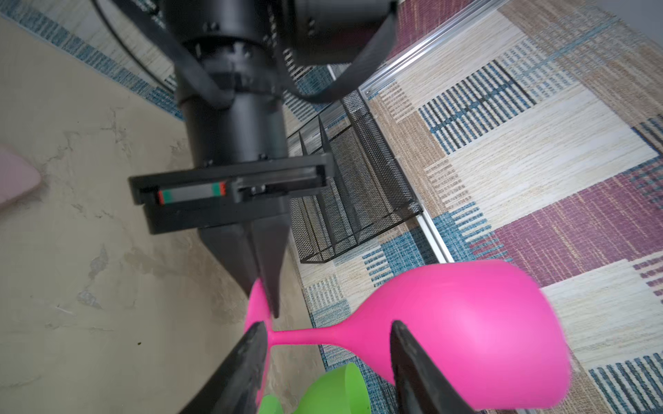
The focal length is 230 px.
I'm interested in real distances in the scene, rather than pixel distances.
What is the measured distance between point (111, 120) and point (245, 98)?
41.8 centimetres

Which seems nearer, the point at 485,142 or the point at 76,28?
the point at 76,28

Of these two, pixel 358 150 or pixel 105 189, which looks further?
pixel 358 150

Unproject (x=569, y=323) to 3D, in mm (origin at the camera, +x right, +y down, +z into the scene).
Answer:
(469, 214, 451)

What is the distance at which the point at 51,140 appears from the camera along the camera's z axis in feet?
0.978

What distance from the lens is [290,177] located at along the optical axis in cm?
12.7

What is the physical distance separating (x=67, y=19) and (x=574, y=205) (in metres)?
0.990

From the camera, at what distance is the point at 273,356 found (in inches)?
18.18

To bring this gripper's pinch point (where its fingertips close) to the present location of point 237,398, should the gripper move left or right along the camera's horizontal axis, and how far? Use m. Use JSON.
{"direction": "left", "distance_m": 0.027}

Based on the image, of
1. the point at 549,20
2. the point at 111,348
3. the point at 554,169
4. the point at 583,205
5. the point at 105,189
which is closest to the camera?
the point at 111,348

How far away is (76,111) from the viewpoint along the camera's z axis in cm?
34.2

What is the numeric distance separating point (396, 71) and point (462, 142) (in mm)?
288

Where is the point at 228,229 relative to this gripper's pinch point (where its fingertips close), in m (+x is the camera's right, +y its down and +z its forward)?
(-0.053, -0.039, 0.026)

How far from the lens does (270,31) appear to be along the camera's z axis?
12.8 centimetres

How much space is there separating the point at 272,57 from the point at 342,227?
0.563 m

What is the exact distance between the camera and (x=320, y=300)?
0.669 meters

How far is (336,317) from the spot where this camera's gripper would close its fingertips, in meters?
0.601

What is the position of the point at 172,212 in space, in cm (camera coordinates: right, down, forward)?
(-7.6, 0.4, 11.4)

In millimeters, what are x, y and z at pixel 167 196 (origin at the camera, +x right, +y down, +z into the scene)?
(-77, -4, 112)

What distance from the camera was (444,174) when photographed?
0.599 m

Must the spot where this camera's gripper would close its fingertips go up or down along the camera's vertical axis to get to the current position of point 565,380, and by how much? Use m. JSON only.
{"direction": "down", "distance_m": 0.023}

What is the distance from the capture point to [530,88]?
0.553 m

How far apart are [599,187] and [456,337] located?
1.971 feet

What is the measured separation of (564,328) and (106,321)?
0.745 m

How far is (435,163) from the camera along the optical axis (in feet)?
2.019

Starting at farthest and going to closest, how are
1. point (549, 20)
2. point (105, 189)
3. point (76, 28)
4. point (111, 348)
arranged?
point (549, 20), point (76, 28), point (105, 189), point (111, 348)
